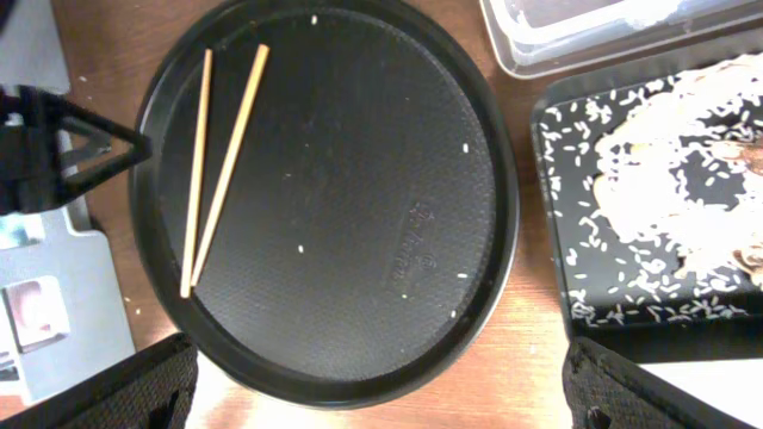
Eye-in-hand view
1. Checking: how far is the shallow black rectangular tray near x=647, y=340 from my camera right now? Roughly is fine.
10 inches
2. gripper to the shallow black rectangular tray near x=647, y=340: go left or go right?
right
